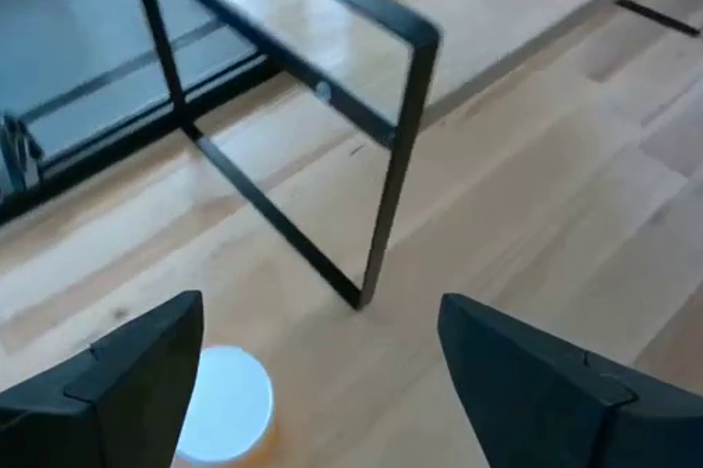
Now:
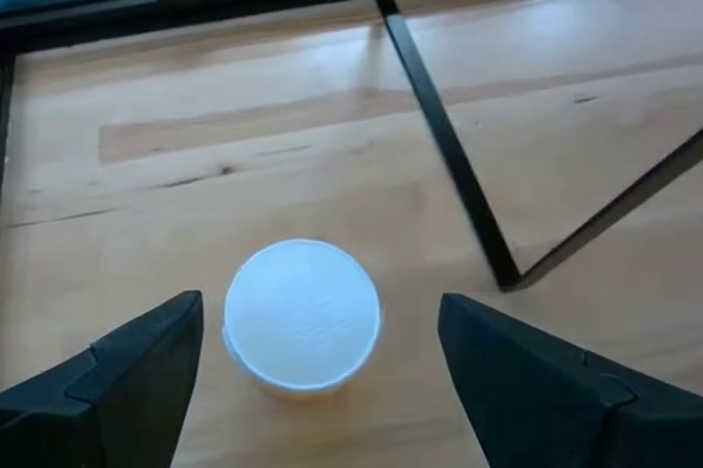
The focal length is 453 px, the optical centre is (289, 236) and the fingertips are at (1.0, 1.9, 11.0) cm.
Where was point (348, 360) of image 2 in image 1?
[260, 421]
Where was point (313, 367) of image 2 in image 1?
[240, 437]
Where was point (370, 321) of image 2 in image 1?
[264, 388]
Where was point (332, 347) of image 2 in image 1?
[246, 415]
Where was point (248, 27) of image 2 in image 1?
[91, 189]
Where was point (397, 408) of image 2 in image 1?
[319, 437]
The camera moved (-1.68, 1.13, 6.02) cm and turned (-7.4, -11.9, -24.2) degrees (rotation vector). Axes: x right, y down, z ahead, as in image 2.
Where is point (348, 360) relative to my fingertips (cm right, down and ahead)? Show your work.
In image 1: (260, 421)
Lens distortion: small
With the camera's turn undone = (260, 421) rotated by (7.4, 11.9, 24.2) degrees = (293, 349)
Shift in x = 293 - 348 = -55 px
Pixels from centre = 293 - 289 = 4 px
Depth = (focal length * move right - pixels from centre * move ahead) / shift = (453 * (-1.68) - 4 * 6.02) / (-55) = (-761.04 - 24.08) / (-55) = -785.12 / (-55) = 14.3 cm
Right of the camera = (x - centre x) * depth / focal length = (348 - 289) * 14.3 / 453 = 1.9 cm
Down from the camera = (y - centre y) * depth / focal length = (360 - 236) * 14.3 / 453 = 3.9 cm
From the fingertips = (right, down, depth) - fingertips = (1.9, 3.9, 14.3) - (1.0, 1.9, 11.0) = (0.9, 2.0, 3.3) cm
Would closing now pinch that exact spot? no
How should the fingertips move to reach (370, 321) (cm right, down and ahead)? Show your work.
In image 1: (264, 388)
Lens distortion: small
With the camera's turn undone = (264, 388) rotated by (7.4, 11.9, 24.2) degrees = (309, 323)
Shift in x = 309 - 370 = -61 px
Pixels from centre = 309 - 289 = 20 px
Depth = (focal length * move right - pixels from centre * move ahead) / shift = (453 * (-1.68) - 20 * 6.02) / (-61) = (-761.04 - 120.4) / (-61) = -881.44 / (-61) = 14.4 cm
Right of the camera = (x - centre x) * depth / focal length = (370 - 289) * 14.4 / 453 = 2.6 cm
Down from the camera = (y - centre y) * depth / focal length = (321 - 236) * 14.4 / 453 = 2.7 cm
From the fingertips = (right, down, depth) - fingertips = (2.6, 2.7, 14.4) - (1.0, 1.9, 11.0) = (1.6, 0.8, 3.4) cm
Would closing now pinch that exact spot? no
